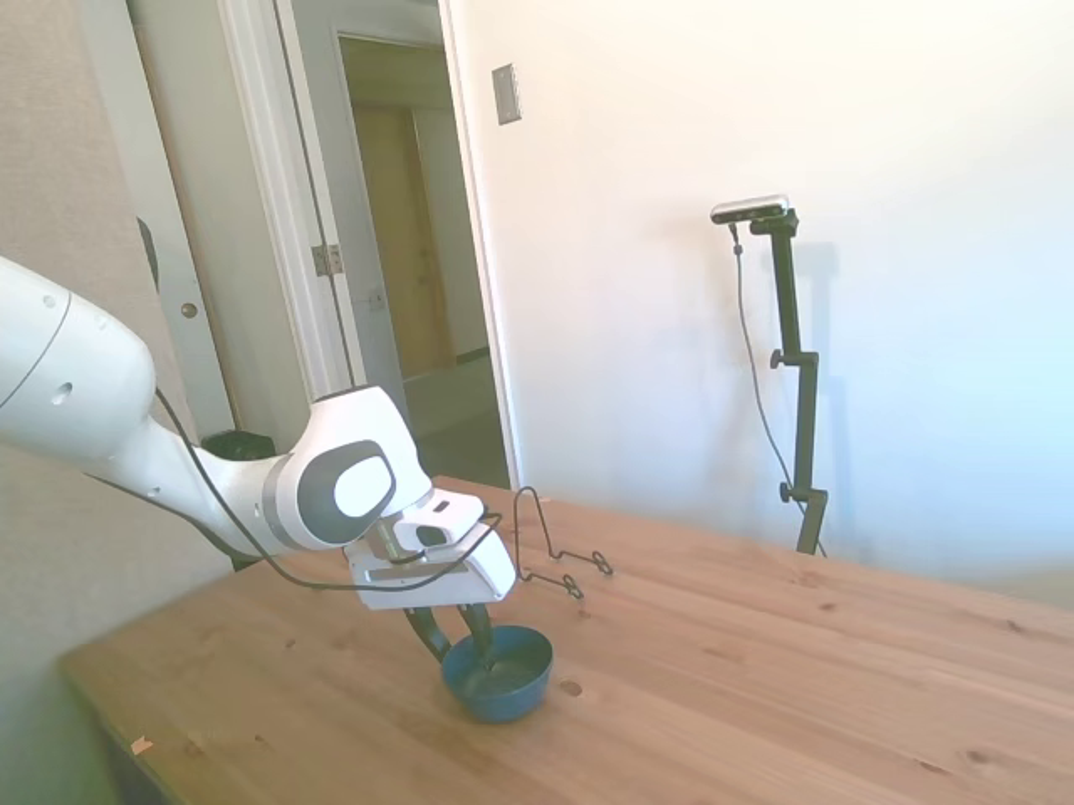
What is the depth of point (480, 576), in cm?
67.9
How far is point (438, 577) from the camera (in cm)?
70.6
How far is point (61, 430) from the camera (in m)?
0.431
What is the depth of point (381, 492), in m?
0.623
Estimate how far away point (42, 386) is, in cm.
41.3
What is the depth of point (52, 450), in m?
0.445
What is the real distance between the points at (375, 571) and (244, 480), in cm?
19.0
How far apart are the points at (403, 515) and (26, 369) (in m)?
0.349
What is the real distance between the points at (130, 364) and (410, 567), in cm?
36.4
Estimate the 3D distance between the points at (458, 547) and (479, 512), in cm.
4.4
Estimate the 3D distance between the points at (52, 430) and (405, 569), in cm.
37.9
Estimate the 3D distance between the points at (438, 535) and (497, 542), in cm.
6.5
